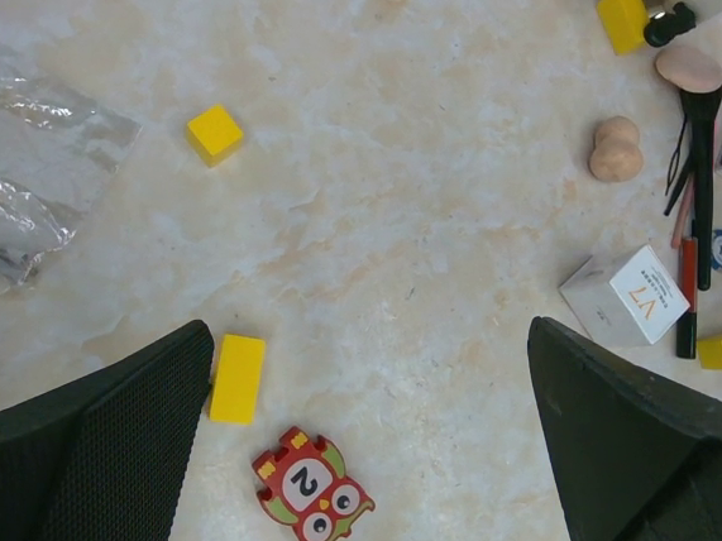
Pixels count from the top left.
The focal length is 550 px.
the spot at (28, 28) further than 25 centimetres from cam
Yes.
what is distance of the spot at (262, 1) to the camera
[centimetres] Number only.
38.2
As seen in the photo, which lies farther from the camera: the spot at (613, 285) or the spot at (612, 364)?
spot at (613, 285)
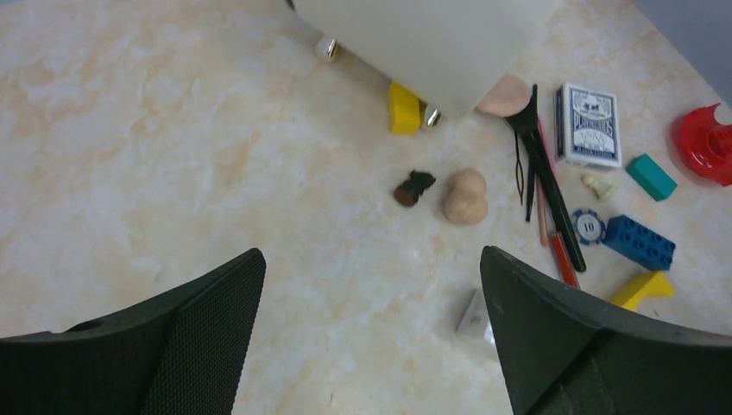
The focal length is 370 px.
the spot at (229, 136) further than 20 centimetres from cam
Yes.
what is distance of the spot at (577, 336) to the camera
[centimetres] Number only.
8.0
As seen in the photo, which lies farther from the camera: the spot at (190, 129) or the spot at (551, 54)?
spot at (551, 54)
